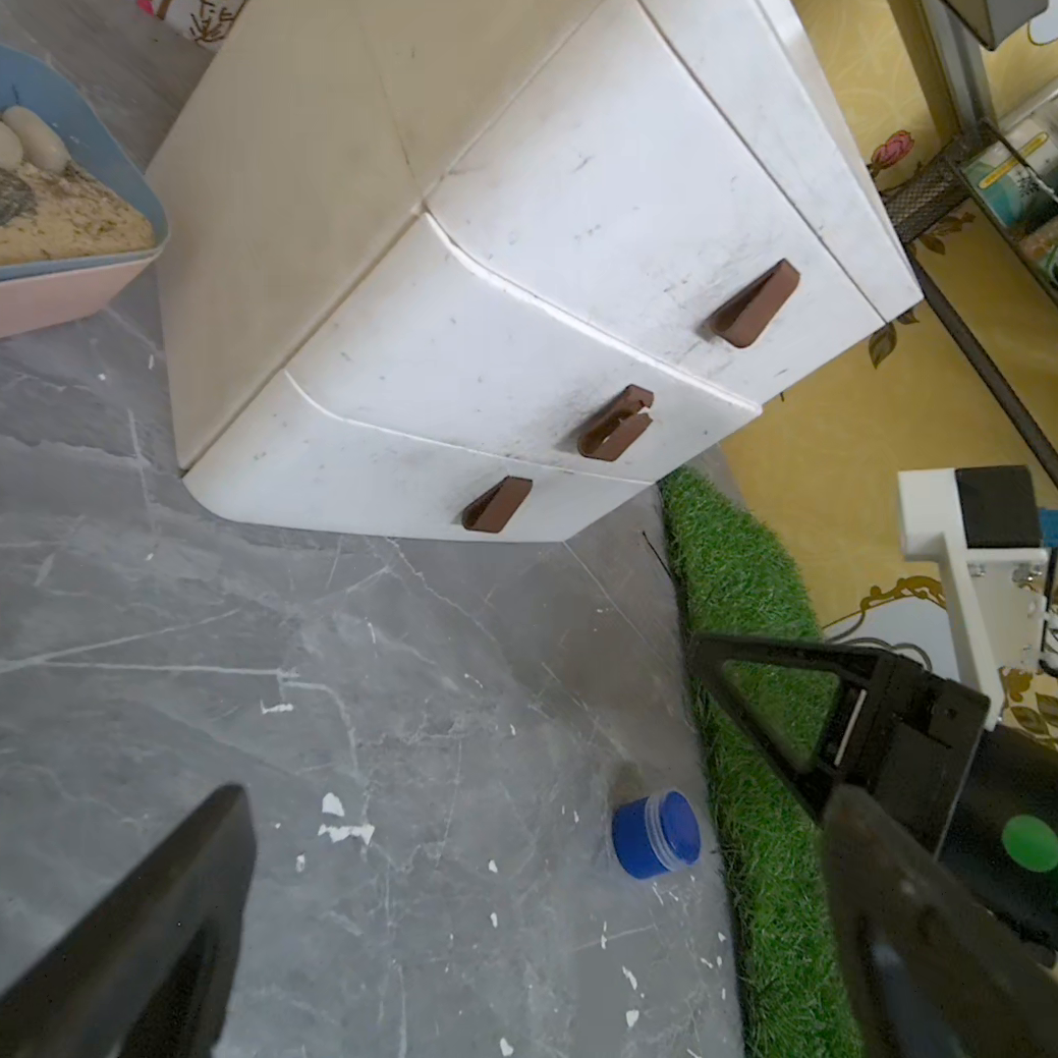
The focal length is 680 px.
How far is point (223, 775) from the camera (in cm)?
23.0
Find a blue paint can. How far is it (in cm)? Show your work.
Location: (655, 828)
Edges: (614, 849), (697, 821)
Size in the image = √((697 − 614)² + (849 − 821)²) = 88 px
Real size ≈ 4.5 cm
Distance from the camera = focal length × real size ÷ size in the image = 680 × 4.5 ÷ 88 = 34.8 cm
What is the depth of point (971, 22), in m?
0.470
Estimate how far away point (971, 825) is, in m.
0.238
